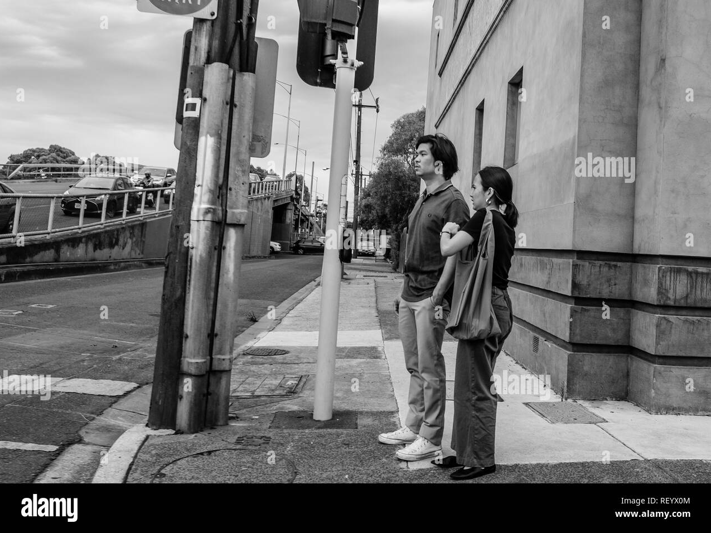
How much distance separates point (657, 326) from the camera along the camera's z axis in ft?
17.8

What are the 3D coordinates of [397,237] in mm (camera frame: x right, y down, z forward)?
(2256, -1528, 34249)

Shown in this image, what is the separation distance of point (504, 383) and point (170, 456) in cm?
367

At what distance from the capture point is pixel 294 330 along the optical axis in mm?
10524

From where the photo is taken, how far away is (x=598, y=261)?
19.5 ft

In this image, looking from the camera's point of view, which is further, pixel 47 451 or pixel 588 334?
pixel 588 334

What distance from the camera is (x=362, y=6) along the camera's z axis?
537 cm

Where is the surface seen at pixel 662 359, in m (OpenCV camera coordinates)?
(2.59, 0.78, 5.44)

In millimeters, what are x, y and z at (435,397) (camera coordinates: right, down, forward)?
(534, 879, 4304)

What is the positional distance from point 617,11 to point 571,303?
9.05 ft

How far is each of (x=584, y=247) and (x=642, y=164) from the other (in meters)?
0.91

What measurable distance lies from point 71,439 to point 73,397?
1250 mm

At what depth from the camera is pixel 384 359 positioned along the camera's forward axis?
8.03 metres

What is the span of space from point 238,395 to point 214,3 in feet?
11.6

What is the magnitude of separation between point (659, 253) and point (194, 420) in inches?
159

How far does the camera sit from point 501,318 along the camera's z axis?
404 cm

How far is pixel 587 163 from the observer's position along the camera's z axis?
5987 millimetres

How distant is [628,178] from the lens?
5.94 metres

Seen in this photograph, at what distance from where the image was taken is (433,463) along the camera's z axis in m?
4.20
